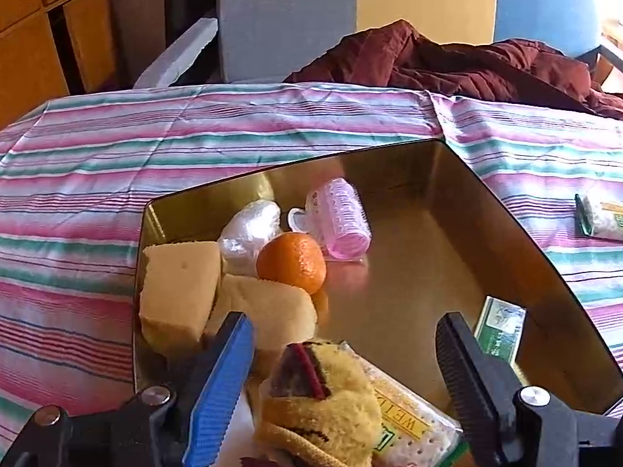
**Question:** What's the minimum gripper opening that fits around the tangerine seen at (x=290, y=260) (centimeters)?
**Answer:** 4.8

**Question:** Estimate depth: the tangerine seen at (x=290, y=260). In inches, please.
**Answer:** 10.6

